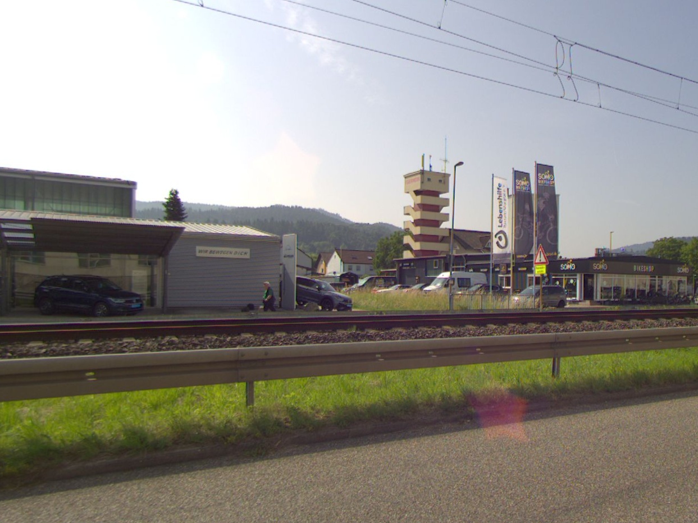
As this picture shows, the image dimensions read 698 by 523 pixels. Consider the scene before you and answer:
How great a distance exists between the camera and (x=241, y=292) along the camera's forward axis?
30494 mm

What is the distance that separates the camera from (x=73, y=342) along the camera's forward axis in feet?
28.2

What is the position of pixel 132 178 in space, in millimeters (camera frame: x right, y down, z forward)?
(-14739, -5500, 40295)

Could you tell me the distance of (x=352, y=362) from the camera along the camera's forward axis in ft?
18.7

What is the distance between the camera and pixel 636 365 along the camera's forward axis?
7.37 metres

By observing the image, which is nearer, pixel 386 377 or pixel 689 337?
pixel 386 377

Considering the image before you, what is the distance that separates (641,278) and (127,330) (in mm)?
52968

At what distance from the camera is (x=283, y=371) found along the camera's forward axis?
5.33 metres

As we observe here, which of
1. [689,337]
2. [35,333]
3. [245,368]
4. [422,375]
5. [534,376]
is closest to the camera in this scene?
[245,368]

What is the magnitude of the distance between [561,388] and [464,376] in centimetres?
128

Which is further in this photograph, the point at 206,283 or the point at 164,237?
the point at 206,283

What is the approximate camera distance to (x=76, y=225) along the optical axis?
24.1 meters

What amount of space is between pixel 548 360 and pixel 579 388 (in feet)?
5.25

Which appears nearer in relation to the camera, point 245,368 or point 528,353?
point 245,368

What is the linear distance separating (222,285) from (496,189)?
20160mm

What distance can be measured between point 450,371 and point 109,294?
19.8 metres

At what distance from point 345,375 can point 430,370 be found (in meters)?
1.24

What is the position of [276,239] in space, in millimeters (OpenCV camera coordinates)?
(-3910, -1136, 31364)

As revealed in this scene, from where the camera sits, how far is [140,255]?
1319 inches

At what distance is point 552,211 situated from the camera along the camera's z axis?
112 feet

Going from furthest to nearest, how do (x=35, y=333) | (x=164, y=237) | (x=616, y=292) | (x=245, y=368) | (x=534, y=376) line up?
(x=616, y=292)
(x=164, y=237)
(x=35, y=333)
(x=534, y=376)
(x=245, y=368)

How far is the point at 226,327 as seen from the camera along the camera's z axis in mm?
10358

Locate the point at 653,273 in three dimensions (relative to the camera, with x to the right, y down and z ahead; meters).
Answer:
(29.64, 1.04, 50.74)
